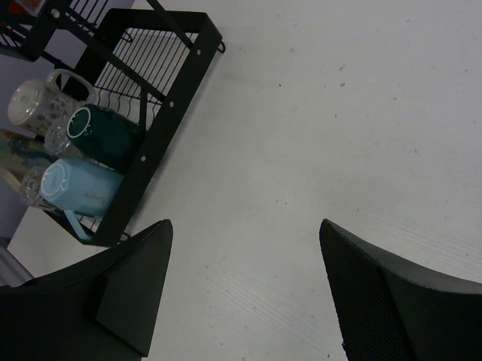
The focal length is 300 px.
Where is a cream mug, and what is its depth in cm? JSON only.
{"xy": [38, 103], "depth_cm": 46.7}
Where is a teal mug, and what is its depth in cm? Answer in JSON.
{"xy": [102, 134], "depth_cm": 40.2}
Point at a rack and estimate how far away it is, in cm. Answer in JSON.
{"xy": [146, 59], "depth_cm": 59.3}
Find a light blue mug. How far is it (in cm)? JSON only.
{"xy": [77, 186], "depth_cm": 39.2}
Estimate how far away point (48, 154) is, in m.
0.512
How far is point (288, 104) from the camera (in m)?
0.426
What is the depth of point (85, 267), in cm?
8.5
